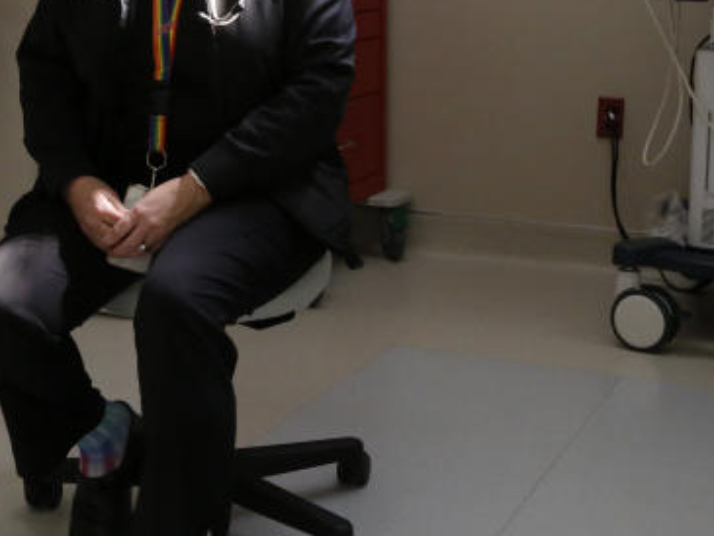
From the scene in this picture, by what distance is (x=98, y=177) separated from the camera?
83.2 inches

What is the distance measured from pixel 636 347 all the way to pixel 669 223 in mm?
346

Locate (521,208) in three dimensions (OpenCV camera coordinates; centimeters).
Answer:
(48, -18, 412)

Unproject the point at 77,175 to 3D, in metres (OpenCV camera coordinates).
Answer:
(-0.43, -0.14, 2.09)

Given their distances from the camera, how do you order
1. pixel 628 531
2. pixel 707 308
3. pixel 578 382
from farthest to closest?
1. pixel 707 308
2. pixel 578 382
3. pixel 628 531

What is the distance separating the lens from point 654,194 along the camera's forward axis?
3.96 metres

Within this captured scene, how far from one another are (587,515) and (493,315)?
3.99 ft

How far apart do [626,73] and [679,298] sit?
2.11 ft

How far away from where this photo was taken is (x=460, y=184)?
165 inches

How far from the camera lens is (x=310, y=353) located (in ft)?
10.8

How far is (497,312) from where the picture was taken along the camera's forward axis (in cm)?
365

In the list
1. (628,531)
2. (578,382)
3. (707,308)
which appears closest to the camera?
(628,531)

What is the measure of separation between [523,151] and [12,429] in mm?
2337

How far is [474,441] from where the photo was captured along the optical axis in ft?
9.06

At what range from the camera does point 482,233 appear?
4.19 meters

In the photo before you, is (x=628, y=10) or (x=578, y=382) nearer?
(x=578, y=382)

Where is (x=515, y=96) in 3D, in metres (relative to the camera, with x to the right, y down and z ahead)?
(0.46, -0.50, 4.06)

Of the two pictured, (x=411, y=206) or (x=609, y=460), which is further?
(x=411, y=206)

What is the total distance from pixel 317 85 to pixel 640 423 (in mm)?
1166

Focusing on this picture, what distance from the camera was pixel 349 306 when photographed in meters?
3.68

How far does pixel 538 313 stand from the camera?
3639mm

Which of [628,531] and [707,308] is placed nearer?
[628,531]

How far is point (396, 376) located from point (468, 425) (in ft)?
1.08
